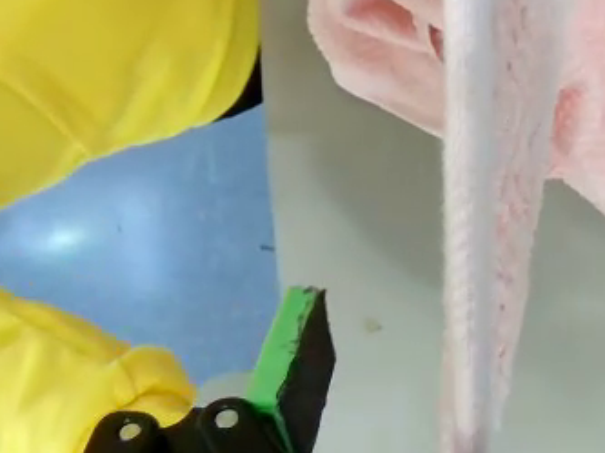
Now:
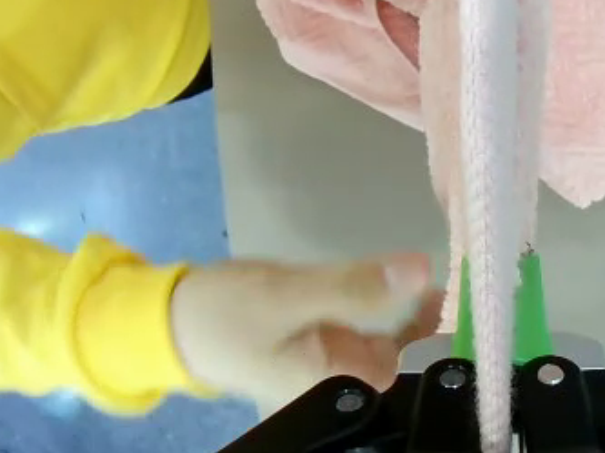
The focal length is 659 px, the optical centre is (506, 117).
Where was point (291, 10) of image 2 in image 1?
[344, 34]
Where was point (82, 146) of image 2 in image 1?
[121, 159]
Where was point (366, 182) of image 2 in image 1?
[416, 202]
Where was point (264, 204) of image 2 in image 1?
[314, 223]
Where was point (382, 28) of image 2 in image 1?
[434, 53]
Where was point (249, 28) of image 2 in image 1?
[300, 50]
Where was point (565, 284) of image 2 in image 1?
out of view
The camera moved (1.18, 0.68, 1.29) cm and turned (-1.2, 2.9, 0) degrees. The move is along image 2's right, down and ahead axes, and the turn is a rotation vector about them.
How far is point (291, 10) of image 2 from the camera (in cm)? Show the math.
Same point in image 1: (344, 34)
Lens distortion: too large to triangulate
Estimated depth ~ 47.3 cm
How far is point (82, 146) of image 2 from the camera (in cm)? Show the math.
Same point in image 1: (121, 159)
Lens distortion: too large to triangulate
Estimated depth ~ 174.6 cm
